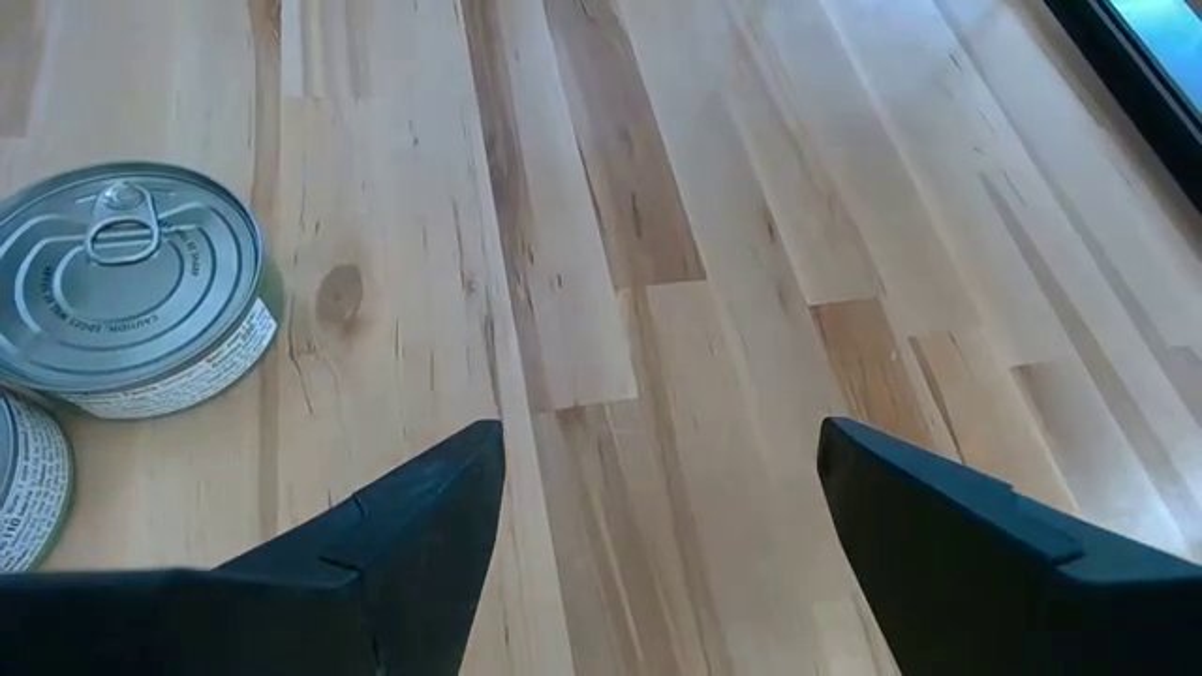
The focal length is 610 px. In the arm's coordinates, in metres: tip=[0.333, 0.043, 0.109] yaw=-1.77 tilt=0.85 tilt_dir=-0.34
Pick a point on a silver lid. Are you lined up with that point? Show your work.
Silver lid: at (132, 243)
Spot straight below the gripper: (592, 545)
Gap right in the picture ≈ -0.161 m
Gap up in the picture ≈ 0.087 m
Picture right, in the arm's axes = (cos(yaw), sin(yaw)) = (cos(-1.77), sin(-1.77)) = (-0.198, -0.980)
Picture up, in the arm's axes = (-sin(yaw), cos(yaw)) = (0.980, -0.198)
Move = gap right · picture right + gap up · picture up = -0.161 · (-0.198, -0.980) + 0.087 · (0.980, -0.198) = (0.117, 0.141) m
Goal = tip + move = (0.333, 0.043) + (0.117, 0.141) = (0.450, 0.184) m
Distance to move = √(0.117² + 0.141²) = 0.183 m
Lined up (within 0.02 m)? 0.183 ≥ 0.02, so no
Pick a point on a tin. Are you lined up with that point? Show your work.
Tin: at (34, 451)
Spot straight below the gripper: (592, 545)
Gap right in the picture ≈ -0.169 m
Gap up in the picture ≈ 0.018 m
Picture right, in the arm's axes = (cos(yaw), sin(yaw)) = (cos(-1.77), sin(-1.77)) = (-0.198, -0.980)
Picture up, in the arm's axes = (-sin(yaw), cos(yaw)) = (0.980, -0.198)
Move = gap right · picture right + gap up · picture up = -0.169 · (-0.198, -0.980) + 0.018 · (0.980, -0.198) = (0.051, 0.162) m
Goal = tip + move = (0.333, 0.043) + (0.051, 0.162) = (0.384, 0.205) m
Distance to move = √(0.051² + 0.162²) = 0.170 m
Lined up (within 0.02 m)? 0.170 ≥ 0.02, so no
